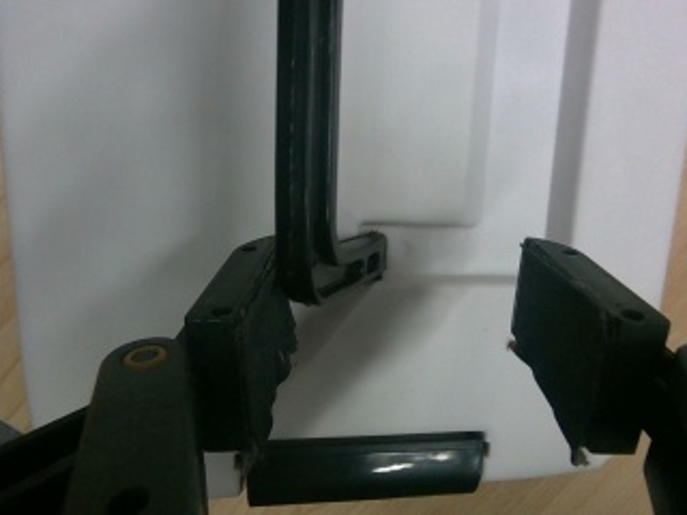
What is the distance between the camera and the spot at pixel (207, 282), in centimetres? 12 cm or so.
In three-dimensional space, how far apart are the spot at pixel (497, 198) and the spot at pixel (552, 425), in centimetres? That's roughly 7 cm.
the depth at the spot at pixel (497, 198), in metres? Approximately 0.13 m.
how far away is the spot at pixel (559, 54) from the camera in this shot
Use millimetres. The depth is 125 mm.
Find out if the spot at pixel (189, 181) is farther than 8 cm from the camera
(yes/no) yes
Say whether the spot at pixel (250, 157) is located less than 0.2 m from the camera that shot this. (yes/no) yes
